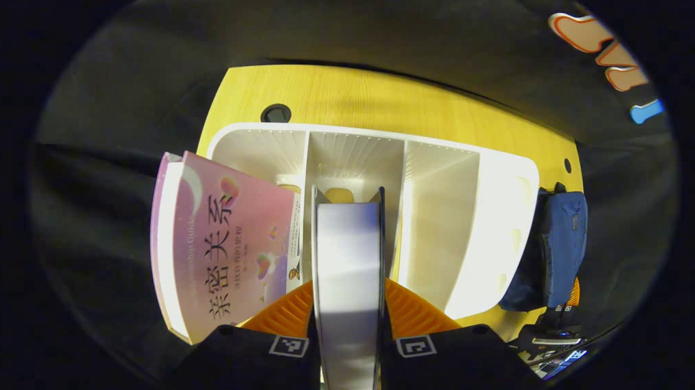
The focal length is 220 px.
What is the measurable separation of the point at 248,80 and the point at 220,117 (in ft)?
0.344

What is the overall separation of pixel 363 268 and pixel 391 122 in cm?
35.3

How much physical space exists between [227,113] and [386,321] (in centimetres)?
44.2

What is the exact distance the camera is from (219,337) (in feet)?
0.189

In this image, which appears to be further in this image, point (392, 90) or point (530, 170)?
point (392, 90)

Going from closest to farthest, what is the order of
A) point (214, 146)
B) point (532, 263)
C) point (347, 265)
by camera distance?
1. point (347, 265)
2. point (214, 146)
3. point (532, 263)

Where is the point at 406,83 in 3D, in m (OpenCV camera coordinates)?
(0.122, -0.264, 0.389)

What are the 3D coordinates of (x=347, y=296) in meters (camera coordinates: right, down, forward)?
(0.000, 0.058, 0.098)

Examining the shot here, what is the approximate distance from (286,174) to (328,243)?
0.243 meters

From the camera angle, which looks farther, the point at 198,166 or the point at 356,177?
the point at 356,177

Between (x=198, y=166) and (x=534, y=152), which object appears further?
(x=534, y=152)

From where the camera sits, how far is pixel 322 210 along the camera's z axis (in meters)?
0.110

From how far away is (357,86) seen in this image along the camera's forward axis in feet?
1.248

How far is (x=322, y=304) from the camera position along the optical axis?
0.097 meters

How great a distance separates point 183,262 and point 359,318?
11.1 centimetres

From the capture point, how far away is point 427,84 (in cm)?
39.2

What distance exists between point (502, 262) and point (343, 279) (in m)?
0.238

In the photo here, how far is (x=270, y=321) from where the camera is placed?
3.26 inches

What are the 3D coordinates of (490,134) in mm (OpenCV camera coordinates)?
(326, -156, 404)

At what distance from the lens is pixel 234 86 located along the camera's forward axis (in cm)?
35.3

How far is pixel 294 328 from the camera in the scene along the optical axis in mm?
80

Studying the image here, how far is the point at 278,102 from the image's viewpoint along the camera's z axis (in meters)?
0.364

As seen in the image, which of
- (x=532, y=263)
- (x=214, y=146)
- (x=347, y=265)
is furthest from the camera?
(x=532, y=263)
